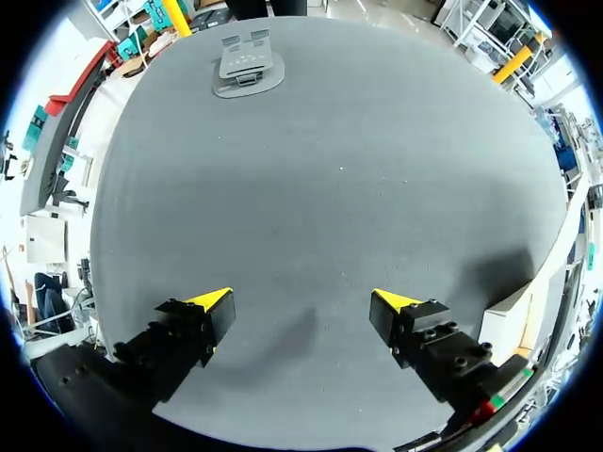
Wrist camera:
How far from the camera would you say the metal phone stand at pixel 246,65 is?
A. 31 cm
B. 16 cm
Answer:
B.
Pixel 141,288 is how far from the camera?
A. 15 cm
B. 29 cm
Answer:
A.
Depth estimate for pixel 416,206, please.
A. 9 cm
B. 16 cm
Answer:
B.
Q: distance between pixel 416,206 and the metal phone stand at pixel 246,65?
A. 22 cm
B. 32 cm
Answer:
A.
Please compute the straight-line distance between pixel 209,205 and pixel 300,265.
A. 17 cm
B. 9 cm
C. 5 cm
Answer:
B.
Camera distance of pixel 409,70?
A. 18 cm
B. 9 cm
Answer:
A.
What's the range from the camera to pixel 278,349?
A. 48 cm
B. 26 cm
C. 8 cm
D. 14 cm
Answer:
D.
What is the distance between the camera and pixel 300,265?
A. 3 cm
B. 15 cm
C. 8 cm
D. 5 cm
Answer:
B.
